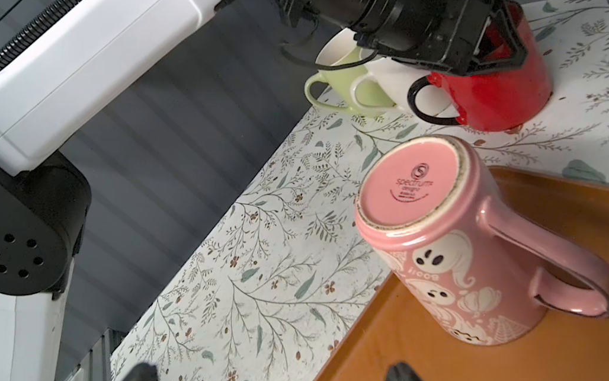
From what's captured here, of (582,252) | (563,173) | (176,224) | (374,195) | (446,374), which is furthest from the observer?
(176,224)

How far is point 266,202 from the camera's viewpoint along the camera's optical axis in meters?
0.618

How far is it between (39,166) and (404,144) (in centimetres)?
26.7

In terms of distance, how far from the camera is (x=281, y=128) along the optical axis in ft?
2.601

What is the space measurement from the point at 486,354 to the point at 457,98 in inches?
8.55

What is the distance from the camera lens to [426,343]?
32.2cm

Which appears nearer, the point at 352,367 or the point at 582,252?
the point at 582,252

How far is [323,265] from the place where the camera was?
1.484 ft

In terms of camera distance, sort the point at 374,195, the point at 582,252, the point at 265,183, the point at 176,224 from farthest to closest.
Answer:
the point at 176,224 → the point at 265,183 → the point at 374,195 → the point at 582,252

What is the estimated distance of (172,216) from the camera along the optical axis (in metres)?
0.726

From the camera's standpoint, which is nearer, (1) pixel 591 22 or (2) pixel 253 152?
(1) pixel 591 22

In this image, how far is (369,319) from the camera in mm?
362

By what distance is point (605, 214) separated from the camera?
0.973 feet

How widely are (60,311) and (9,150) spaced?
13.0cm

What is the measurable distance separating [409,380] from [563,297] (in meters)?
0.227

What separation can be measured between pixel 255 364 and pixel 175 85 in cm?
45.9

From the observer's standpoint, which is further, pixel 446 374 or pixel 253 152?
pixel 253 152

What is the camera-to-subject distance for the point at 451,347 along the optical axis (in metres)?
0.308

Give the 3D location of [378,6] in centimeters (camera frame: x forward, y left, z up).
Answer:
(27.6, -5.1, 12.1)

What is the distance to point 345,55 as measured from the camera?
491 mm

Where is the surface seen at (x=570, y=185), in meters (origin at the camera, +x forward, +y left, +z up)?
(0.316, -0.196, 0.005)

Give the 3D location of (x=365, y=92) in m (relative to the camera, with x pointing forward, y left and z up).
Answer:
(0.511, -0.076, 0.119)

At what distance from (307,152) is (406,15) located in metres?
0.362
